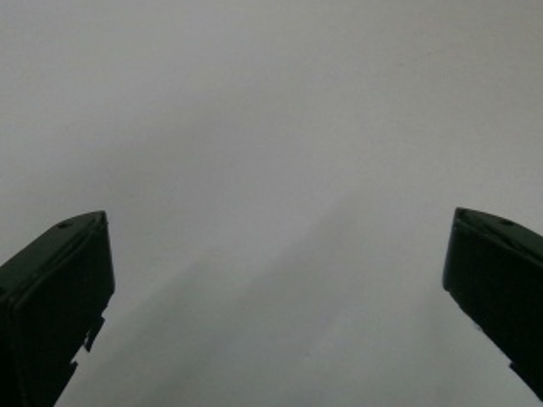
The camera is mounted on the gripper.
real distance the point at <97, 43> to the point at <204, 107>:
2.9in
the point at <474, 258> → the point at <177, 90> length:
5.6in
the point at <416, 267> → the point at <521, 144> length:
3.4in
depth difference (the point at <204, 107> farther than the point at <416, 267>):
1.2in
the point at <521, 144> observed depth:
7.0in
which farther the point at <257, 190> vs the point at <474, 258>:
the point at <257, 190>
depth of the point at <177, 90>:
6.9in
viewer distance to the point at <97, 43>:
7.4in
